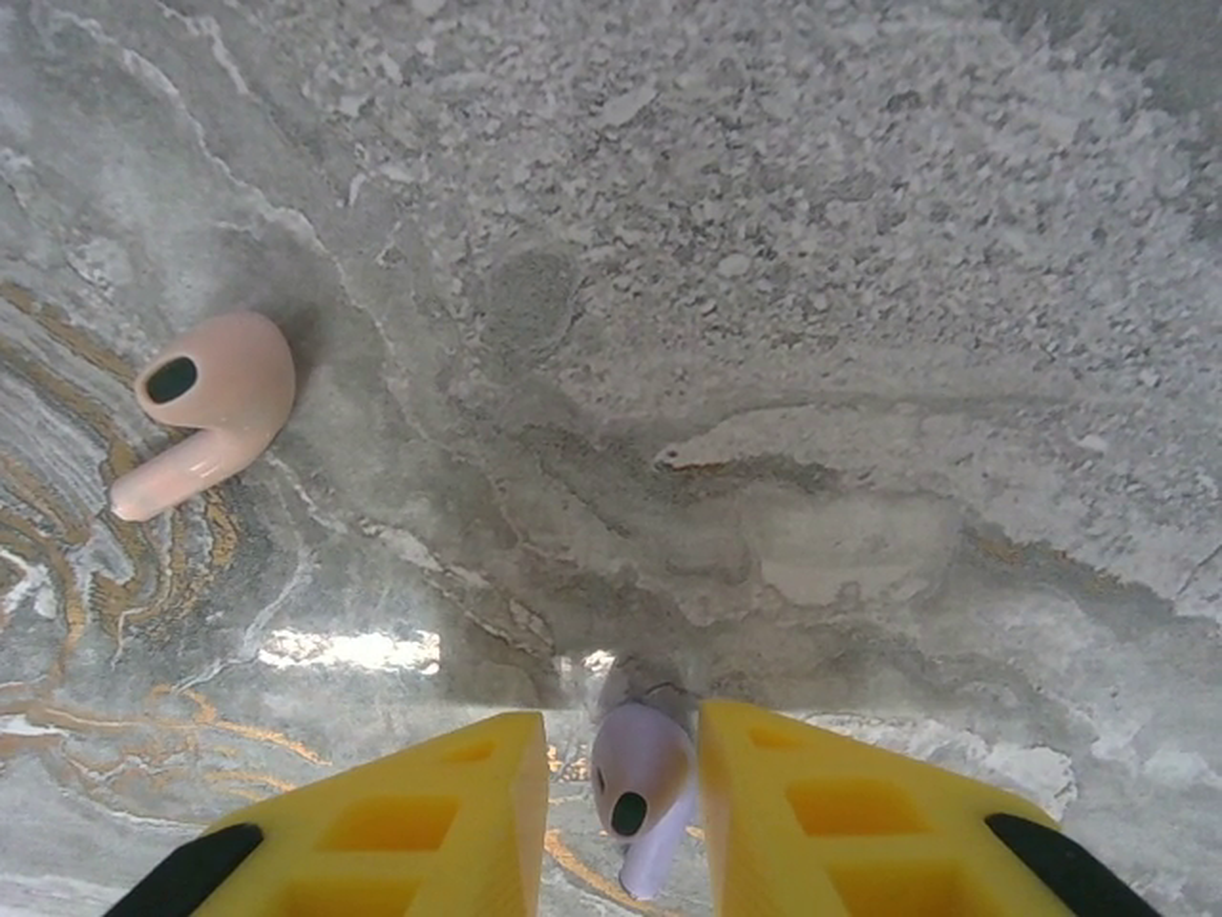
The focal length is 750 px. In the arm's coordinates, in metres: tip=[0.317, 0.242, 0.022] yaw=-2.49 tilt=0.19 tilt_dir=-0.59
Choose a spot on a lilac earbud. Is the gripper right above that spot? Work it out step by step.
Lilac earbud: at (640, 774)
Going straight down, the gripper lands at: (621, 741)
Gap right in the image ≈ 0.002 m
Gap up in the image ≈ -0.002 m
Image right, in the arm's axes = (cos(yaw), sin(yaw)) = (cos(-2.49), sin(-2.49)) = (-0.795, -0.606)
Image up, in the arm's axes = (-sin(yaw), cos(yaw)) = (0.606, -0.795)
Move = gap right · image right + gap up · image up = 0.002 · (-0.795, -0.606) + (-0.002) · (0.606, -0.795) = (-0.003, 0.000) m
Goal = tip + move = (0.317, 0.242) + (-0.003, 0.000) = (0.314, 0.242) m
Distance to move = √((-0.003)² + 0.000²) = 0.003 m
Lined up (within 0.02 m)? 0.003 < 0.02, so yes
